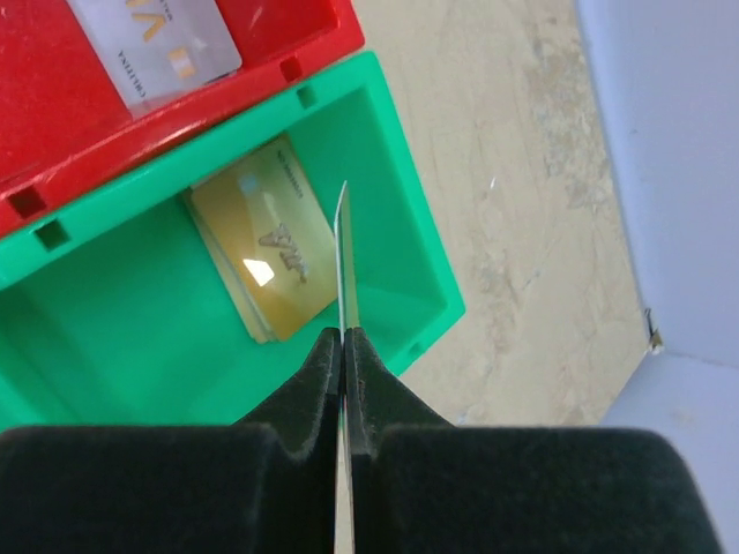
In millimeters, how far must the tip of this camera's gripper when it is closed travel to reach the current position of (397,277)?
93

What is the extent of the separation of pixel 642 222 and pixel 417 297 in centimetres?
36.1

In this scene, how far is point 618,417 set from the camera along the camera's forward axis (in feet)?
1.726

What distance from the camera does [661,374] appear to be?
559mm

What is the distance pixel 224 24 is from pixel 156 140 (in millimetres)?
107

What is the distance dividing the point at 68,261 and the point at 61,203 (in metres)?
0.080

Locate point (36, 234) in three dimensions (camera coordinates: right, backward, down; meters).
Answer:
(-0.085, -0.124, -0.011)

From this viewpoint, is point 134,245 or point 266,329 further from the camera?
point 266,329

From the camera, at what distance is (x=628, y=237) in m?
0.498

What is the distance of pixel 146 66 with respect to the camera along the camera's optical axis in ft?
0.662

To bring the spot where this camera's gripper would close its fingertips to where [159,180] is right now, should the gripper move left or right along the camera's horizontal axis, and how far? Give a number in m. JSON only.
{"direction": "left", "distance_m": 0.052}

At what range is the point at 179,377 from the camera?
23.0 cm

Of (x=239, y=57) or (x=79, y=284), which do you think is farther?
(x=239, y=57)

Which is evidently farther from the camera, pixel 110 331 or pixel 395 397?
pixel 110 331

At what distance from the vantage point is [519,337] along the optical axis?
39.5 cm

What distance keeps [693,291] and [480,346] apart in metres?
0.282

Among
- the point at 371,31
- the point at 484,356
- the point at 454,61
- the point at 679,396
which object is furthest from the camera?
the point at 679,396

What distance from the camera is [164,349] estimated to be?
224 millimetres

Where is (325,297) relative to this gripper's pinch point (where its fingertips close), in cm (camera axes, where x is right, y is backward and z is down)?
(-1.5, -11.2, -0.7)

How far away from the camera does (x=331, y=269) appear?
26.1cm

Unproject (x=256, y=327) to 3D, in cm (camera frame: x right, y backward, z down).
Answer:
(-5.6, -24.6, 2.5)

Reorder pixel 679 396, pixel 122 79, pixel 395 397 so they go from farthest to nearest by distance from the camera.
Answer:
pixel 679 396 → pixel 122 79 → pixel 395 397

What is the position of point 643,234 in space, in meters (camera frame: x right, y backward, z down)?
(0.269, -0.502, -0.041)

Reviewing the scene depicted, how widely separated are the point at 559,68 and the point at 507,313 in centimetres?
18.9

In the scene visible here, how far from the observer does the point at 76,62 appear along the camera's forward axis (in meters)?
0.189

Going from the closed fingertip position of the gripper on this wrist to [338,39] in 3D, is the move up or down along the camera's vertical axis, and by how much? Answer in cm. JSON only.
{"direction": "up", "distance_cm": 10.0}

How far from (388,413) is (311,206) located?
7.10 inches
